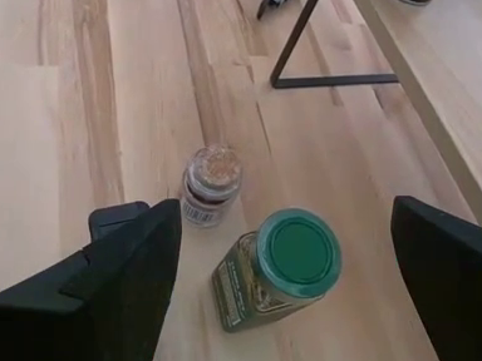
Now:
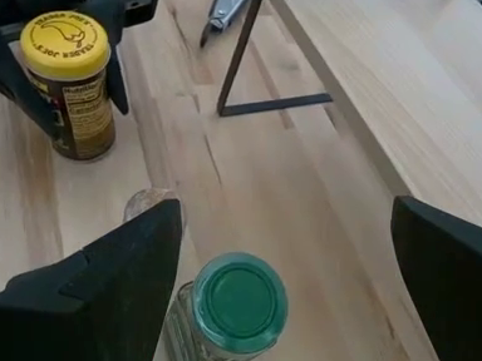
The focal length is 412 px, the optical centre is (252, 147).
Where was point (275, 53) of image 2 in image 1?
[329, 31]
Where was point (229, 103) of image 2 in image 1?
[282, 76]
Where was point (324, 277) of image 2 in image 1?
[362, 249]
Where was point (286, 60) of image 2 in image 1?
[339, 40]
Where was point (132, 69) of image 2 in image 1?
[191, 36]
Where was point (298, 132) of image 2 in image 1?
[346, 110]
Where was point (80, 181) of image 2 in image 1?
[141, 136]
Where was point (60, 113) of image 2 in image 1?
moved
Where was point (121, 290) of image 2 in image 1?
on the gripper
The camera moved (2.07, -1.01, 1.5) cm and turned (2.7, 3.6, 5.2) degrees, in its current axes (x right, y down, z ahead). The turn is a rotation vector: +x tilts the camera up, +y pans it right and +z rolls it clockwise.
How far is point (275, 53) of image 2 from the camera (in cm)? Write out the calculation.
Same point in image 1: (329, 31)
Lens distortion: small
With the camera's turn undone = (329, 31) rotated by (-2.7, -3.6, -5.2) degrees = (292, 47)
Disparity in x = 292 - 275 = 17 px
Pixels from centre = 292 - 252 = 40 px
Depth = (focal length × move right - pixels from centre × move ahead) / disparity = (412 × 2.07 - 40 × 1.5) / 17 = (852.84 - 60) / 17 = 792.84 / 17 = 46.6 cm
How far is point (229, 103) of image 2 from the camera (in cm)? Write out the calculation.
Same point in image 1: (282, 76)
Lens distortion: small
With the camera's turn undone = (282, 76) rotated by (-2.7, -3.6, -5.2) degrees = (250, 95)
Disparity in x = 250 - 229 = 21 px
Pixels from centre = 250 - 252 = -2 px
Depth = (focal length × move right - pixels from centre × move ahead) / disparity = (412 × 2.07 - (-2) × 1.5) / 21 = (852.84 - (-3)) / 21 = 855.84 / 21 = 40.8 cm
